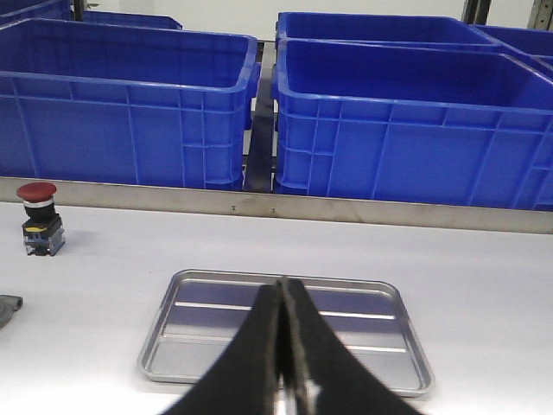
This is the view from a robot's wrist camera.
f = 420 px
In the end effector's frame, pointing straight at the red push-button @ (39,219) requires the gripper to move down.
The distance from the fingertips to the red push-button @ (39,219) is 399mm.
